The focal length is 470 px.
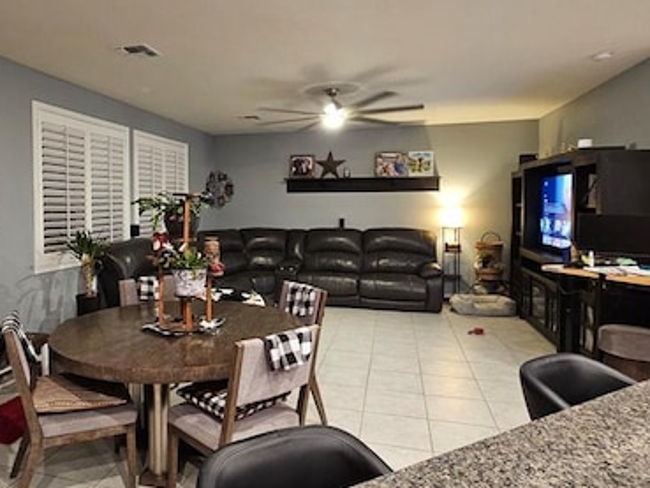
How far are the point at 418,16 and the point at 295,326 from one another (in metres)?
2.13

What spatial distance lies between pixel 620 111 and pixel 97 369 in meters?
4.95

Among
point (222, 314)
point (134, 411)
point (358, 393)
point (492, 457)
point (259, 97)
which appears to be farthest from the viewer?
point (259, 97)

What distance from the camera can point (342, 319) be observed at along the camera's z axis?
6136mm

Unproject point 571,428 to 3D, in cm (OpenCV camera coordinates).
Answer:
(59, 45, 132)

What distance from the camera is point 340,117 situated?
189 inches

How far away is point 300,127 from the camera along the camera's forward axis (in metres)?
7.32

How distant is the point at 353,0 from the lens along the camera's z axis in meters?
2.76

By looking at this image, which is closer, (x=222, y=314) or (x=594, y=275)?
(x=222, y=314)

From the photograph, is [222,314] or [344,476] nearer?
[344,476]

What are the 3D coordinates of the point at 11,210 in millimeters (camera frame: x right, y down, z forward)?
(-2672, -282, 3636)

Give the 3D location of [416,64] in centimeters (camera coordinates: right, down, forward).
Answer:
(76, -157, 415)

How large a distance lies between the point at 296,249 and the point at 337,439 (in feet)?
20.3

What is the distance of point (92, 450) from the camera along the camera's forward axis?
279 cm

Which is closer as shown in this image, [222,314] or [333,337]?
[222,314]

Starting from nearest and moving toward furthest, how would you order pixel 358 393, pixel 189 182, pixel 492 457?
1. pixel 492 457
2. pixel 358 393
3. pixel 189 182

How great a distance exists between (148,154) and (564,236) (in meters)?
4.92

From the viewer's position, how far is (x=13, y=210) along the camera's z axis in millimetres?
3656

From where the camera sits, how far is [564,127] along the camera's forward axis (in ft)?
20.4

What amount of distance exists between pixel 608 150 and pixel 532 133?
3127mm

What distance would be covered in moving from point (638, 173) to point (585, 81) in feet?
4.35

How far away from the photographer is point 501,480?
1074 mm

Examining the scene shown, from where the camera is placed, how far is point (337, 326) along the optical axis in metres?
5.79
